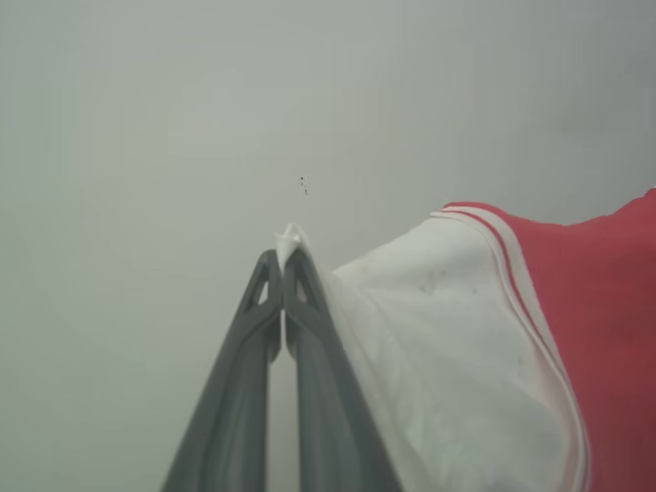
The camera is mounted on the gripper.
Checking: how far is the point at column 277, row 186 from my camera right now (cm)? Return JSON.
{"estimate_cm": 61.7}
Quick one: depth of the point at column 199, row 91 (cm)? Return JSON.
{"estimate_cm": 57.2}
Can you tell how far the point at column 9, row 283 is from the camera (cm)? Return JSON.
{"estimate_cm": 50.8}
